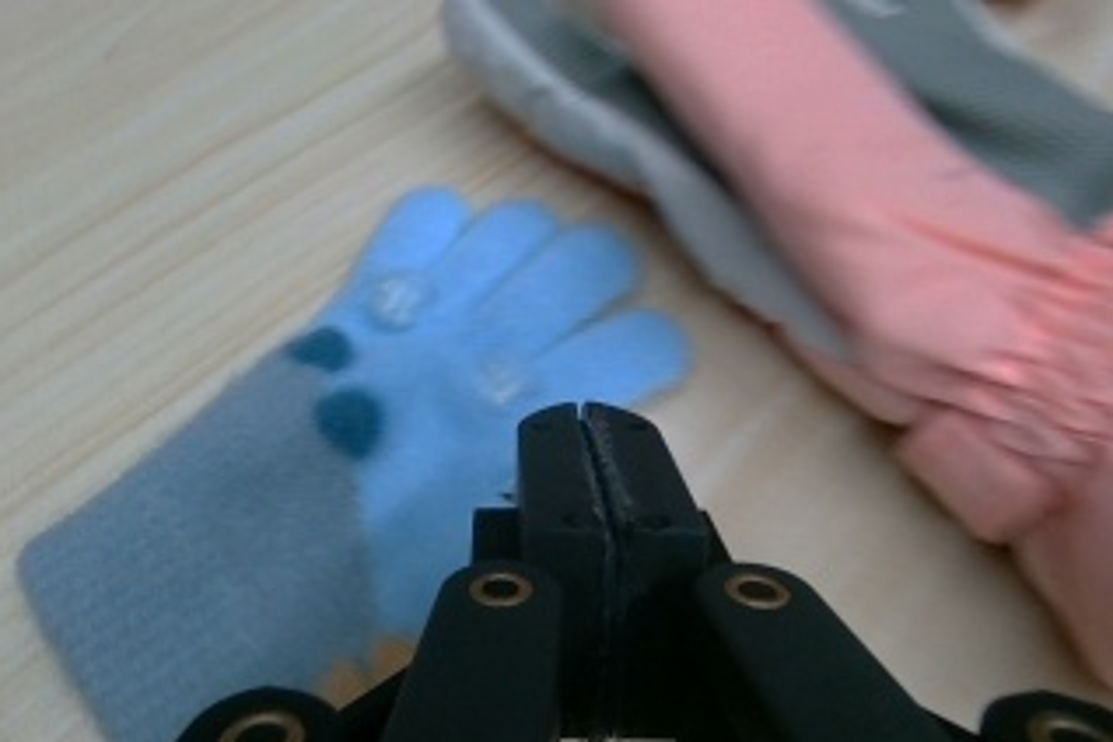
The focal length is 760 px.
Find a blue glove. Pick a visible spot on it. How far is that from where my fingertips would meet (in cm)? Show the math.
Where the fingertips would meet: pixel (583, 463), depth: about 11.2 cm
Blue glove: pixel (351, 435), depth: about 14.9 cm
Ahead = object depth - fingertip depth = 14.9 - 11.2 = 3.7 cm
Right of the fingertips: about -4.2 cm
Down from the fingertips: about -0.3 cm
Total distance = sqrt(ahead^2 + right^2 + down^2) = sqrt(3.7^2 + (-4.2)^2 + (-0.3)^2) = 5.6 cm
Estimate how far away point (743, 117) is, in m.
0.129
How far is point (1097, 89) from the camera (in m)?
0.197
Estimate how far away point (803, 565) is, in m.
0.141
